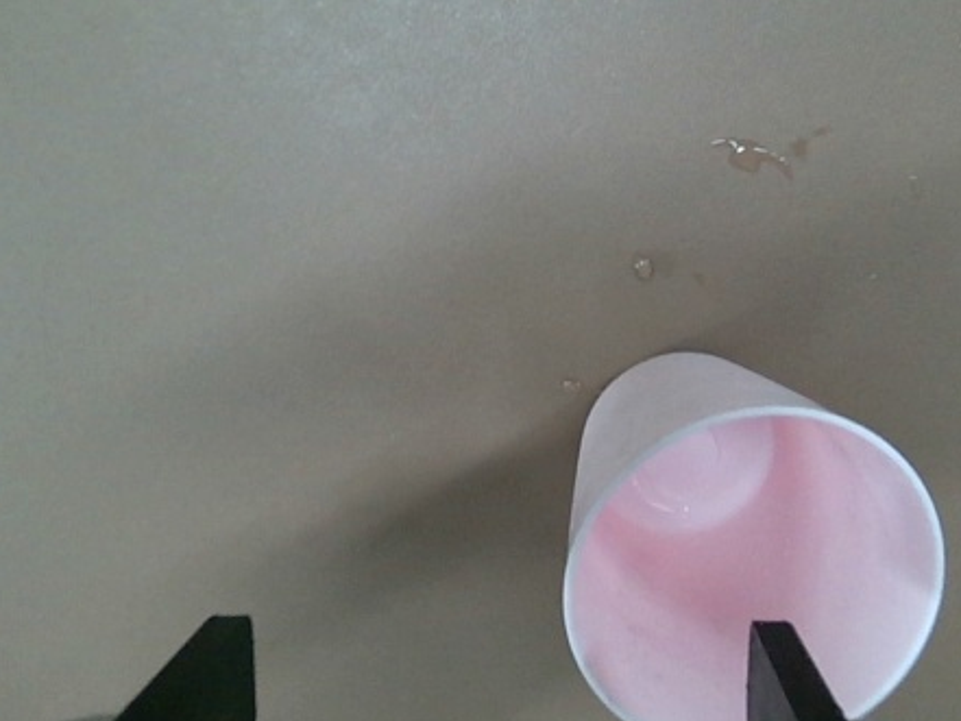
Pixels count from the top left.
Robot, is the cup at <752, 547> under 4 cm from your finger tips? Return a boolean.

False

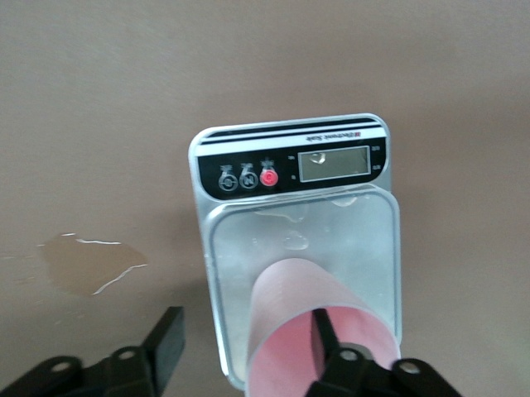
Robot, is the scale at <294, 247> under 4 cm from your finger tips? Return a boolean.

False

